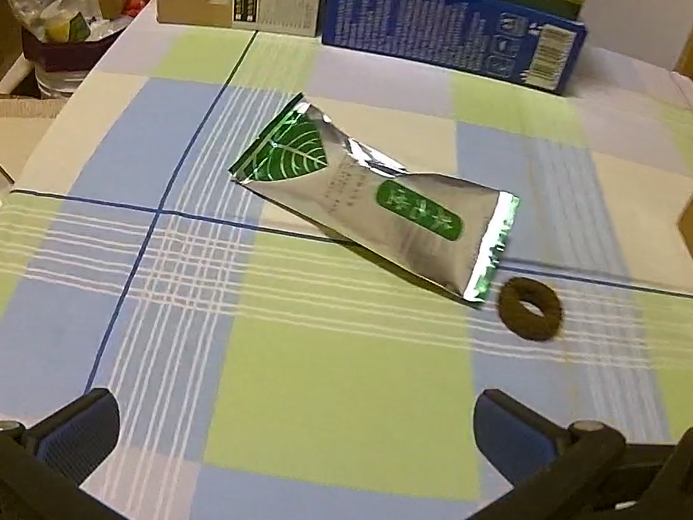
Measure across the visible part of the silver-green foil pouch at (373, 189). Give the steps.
True span ~ 19.0 cm
Edge pixels: (261, 133), (501, 253)
Apparent span = sqrt((501 - 261)**2 + (253 - 133)**2) = 268 px
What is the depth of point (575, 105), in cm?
53.0
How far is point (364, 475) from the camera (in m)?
0.263
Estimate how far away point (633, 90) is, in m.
0.584
